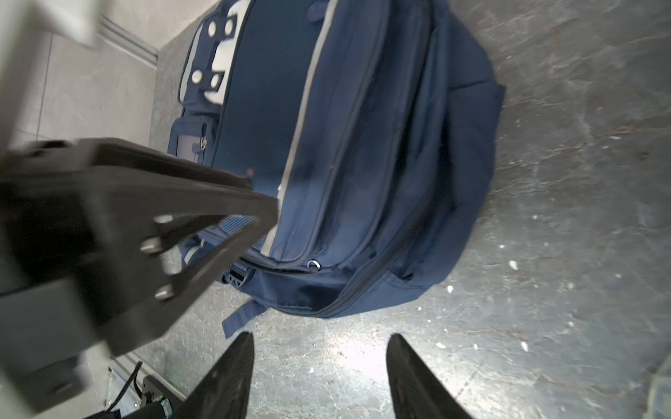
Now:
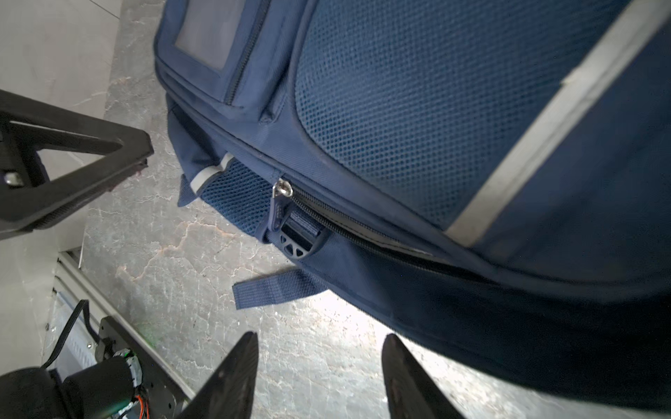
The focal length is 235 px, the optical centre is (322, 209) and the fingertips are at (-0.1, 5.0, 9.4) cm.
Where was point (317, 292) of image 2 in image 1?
[265, 309]
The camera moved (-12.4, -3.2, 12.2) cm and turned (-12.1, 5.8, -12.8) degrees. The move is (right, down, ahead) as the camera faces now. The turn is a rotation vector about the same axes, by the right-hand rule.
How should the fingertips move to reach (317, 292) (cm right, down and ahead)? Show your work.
Match in image 1: (265, 309)
Lens distortion: small
Corrected for the turn = (265, 309) rotated by (12.1, -5.8, 12.8) degrees = (228, 240)
Shift in x = 228 − 317 = -89 px
Pixels from centre = 228 − 322 = -94 px
Depth = (focal length × move right − pixels from centre × move ahead) ÷ shift = (235 × (-12.4) − (-94) × 12.2) ÷ (-89) = (-2914 − (-1146.8)) ÷ (-89) = -1767.2 ÷ (-89) = 19.9 cm
Right of the camera ≈ -0.4 cm
Down from the camera ≈ 6.5 cm
From the fingertips = (right, down, depth) − fingertips = (-0.4, 6.5, 19.9) − (-0.1, 5.0, 9.4) = (-0.3, 1.5, 10.5) cm
Would the fingertips close on that exact spot? no
